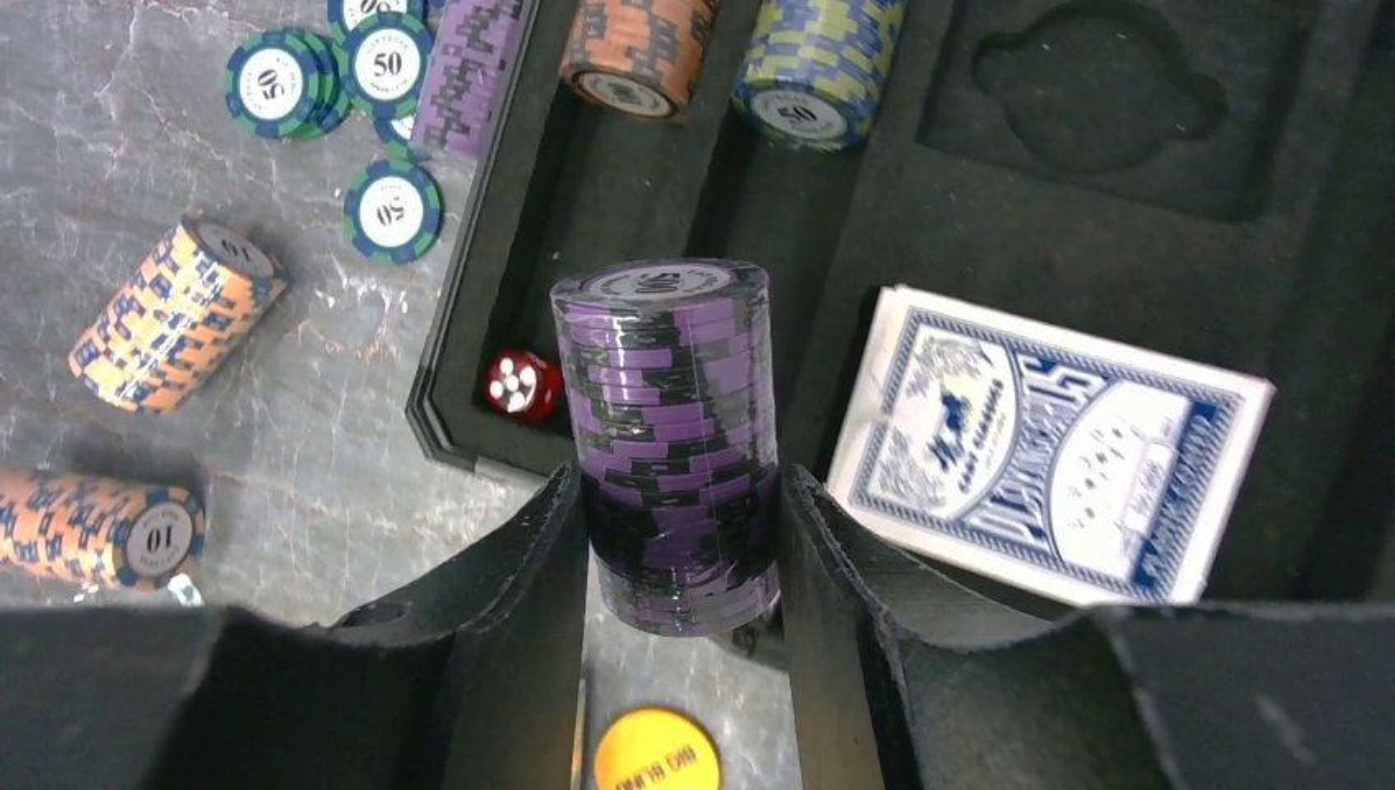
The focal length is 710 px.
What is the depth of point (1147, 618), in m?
0.034
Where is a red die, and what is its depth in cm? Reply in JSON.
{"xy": [525, 377], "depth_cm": 21.3}
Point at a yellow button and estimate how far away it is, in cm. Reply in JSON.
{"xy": [655, 752], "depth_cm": 26.6}
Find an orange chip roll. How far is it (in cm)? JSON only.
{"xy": [181, 313], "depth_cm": 24.8}
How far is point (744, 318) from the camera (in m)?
0.118
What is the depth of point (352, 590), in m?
0.283
